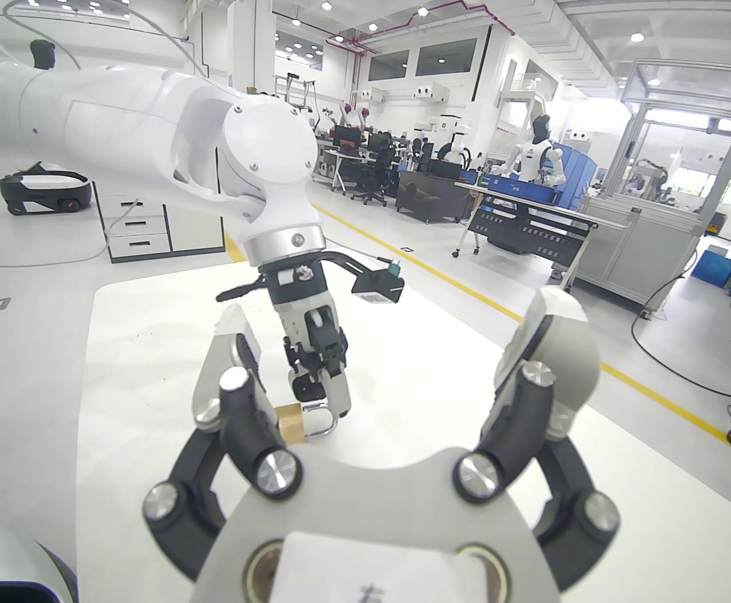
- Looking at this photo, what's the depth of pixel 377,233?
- 3.355 m.
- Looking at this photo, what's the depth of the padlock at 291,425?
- 0.258 m.
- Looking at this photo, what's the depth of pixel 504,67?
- 4.852 m.
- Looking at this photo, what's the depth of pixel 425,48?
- 5.548 m.
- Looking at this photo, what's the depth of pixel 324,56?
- 5.953 m.
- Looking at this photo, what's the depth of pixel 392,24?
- 5.666 m.
